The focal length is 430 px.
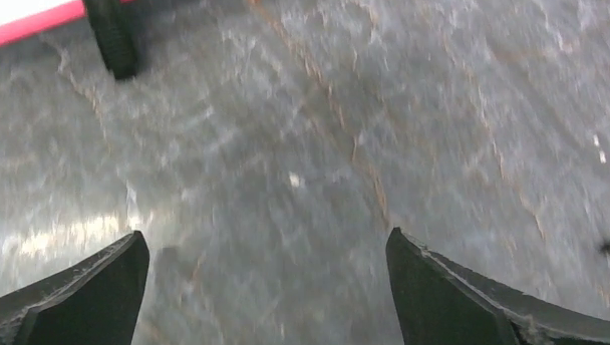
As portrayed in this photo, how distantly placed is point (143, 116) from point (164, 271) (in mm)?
63

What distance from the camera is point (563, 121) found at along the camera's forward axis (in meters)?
0.195

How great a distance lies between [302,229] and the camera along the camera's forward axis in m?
0.170

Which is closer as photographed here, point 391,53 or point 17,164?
point 17,164

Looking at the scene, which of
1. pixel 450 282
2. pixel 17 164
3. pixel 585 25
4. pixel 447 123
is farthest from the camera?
pixel 585 25

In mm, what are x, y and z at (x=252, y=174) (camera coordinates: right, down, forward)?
(-21, 1, 173)

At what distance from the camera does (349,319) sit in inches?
6.44

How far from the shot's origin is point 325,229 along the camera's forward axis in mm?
171

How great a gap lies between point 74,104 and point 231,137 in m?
0.065

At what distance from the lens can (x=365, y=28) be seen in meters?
0.195

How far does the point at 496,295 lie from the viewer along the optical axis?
0.093m

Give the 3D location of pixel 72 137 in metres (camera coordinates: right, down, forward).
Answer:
(-0.093, -0.014, 0.167)

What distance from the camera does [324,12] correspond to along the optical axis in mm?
194

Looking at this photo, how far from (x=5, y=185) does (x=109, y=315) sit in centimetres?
8.9

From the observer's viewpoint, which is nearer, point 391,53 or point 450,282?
point 450,282

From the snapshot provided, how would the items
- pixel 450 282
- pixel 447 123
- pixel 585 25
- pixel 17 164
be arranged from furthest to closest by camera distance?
pixel 585 25 > pixel 447 123 > pixel 17 164 > pixel 450 282

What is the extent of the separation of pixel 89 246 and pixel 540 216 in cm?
18.0

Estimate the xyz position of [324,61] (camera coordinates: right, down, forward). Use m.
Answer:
(0.008, -0.047, 0.189)

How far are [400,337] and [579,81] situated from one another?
0.450 feet

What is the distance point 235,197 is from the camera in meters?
0.170

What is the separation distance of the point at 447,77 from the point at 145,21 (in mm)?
132

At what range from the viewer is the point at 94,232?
0.159 metres
